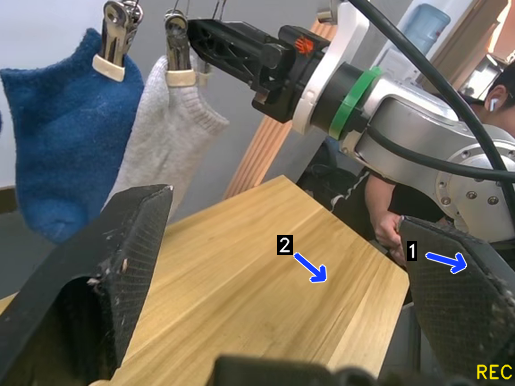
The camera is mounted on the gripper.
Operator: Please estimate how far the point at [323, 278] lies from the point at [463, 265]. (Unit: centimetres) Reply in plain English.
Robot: Straight-line distance, the point at [323, 278] to the point at [463, 265]: 42.4 cm.
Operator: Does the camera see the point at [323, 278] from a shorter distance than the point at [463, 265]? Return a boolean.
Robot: false
